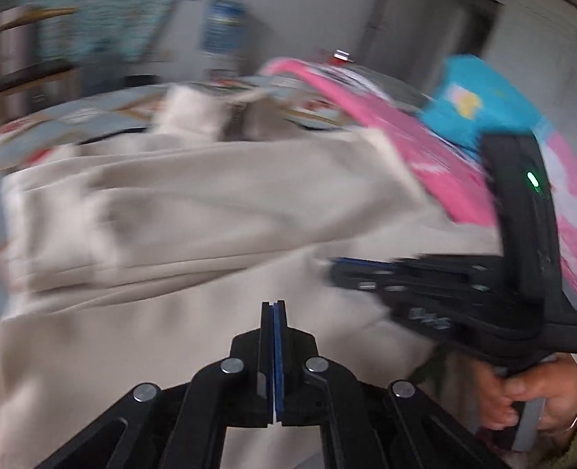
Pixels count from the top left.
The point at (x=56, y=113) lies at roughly 31.0 cm from the camera.
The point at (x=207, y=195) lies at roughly 23.4 cm from the camera.
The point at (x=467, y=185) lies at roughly 46.3 cm from the camera.
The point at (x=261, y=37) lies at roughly 168.0 cm from the camera.
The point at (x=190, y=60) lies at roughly 155.9 cm from the camera.
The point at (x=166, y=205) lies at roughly 20.0 cm from the camera.
